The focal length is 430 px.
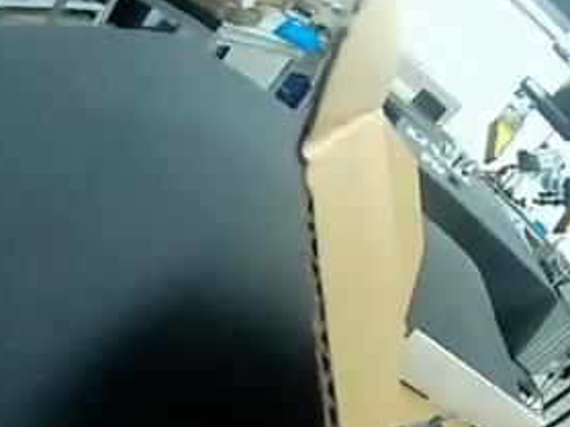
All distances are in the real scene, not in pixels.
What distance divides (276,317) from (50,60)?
0.338 metres

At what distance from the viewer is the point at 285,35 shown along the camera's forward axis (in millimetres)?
1864

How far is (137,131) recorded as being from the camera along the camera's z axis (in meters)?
0.351

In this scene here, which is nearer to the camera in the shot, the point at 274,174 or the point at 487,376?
the point at 487,376

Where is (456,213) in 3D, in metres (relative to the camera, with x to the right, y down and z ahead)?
(0.475, -0.011, 1.140)

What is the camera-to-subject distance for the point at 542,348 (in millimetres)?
1669

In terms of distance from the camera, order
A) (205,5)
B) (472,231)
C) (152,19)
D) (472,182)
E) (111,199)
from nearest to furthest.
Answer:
(111,199)
(472,231)
(205,5)
(472,182)
(152,19)

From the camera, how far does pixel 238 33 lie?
138.1 centimetres

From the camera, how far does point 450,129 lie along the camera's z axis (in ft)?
14.470

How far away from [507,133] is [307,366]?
260mm

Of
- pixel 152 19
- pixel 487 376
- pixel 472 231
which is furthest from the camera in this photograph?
pixel 152 19

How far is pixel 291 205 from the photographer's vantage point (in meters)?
0.413

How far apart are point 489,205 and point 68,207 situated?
1.615 m

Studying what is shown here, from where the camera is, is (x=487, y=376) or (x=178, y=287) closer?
(x=178, y=287)

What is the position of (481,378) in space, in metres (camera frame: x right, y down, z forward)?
(0.140, 0.116, 0.269)

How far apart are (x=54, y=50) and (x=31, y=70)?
7.4 cm

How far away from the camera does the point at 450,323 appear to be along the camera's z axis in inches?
16.39

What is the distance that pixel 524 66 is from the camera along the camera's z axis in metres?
3.942

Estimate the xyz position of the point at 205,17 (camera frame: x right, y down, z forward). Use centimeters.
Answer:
(-26.5, -62.9, 125.3)

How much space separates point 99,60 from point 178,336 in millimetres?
360

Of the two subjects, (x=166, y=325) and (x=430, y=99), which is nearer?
(x=166, y=325)

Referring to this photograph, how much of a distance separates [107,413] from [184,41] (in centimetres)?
67.5

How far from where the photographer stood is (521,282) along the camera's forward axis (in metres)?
1.129
